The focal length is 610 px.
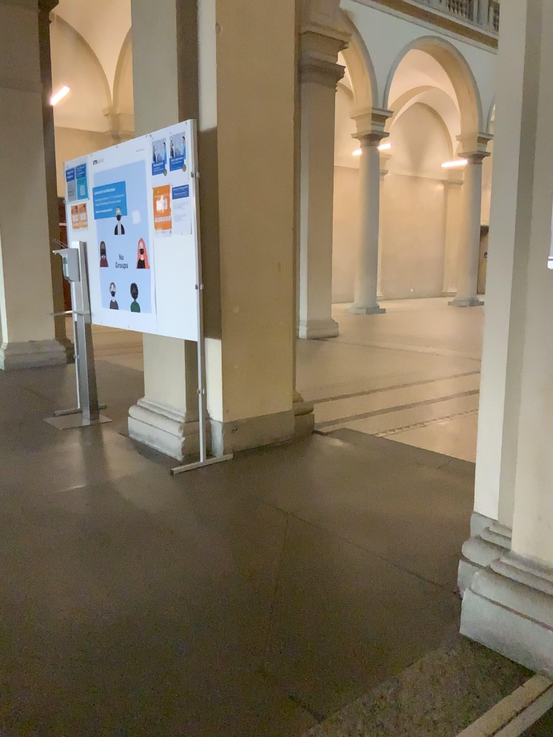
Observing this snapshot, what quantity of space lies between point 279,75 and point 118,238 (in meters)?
1.47

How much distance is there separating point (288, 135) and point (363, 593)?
2.73m

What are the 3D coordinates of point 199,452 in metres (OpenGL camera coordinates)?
(-0.45, -0.54, -3.64)

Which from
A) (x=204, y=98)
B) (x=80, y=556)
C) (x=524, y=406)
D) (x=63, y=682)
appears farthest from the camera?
(x=204, y=98)

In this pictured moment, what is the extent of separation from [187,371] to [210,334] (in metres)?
0.29

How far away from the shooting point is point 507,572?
1.84 meters

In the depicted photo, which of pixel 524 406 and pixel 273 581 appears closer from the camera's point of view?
pixel 524 406

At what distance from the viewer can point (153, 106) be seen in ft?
12.3

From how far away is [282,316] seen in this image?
3953mm

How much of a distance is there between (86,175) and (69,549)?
2822mm

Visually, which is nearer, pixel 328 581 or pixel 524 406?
pixel 524 406

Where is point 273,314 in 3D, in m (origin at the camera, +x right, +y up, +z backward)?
(-0.01, 0.30, -3.91)

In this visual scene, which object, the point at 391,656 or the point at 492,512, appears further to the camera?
the point at 492,512

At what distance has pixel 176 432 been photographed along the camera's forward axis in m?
3.80

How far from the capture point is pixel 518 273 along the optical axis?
2.12 m

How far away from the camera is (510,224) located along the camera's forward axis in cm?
213

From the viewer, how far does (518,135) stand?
1.98m

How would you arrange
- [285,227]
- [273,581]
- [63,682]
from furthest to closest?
[285,227] > [273,581] > [63,682]

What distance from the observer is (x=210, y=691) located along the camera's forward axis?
5.52 ft

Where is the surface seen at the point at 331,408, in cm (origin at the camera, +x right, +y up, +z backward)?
(44, -38, -483)

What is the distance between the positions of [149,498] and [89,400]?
1.80 m

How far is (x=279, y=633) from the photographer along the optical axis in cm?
195

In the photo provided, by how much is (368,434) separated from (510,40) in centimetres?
272
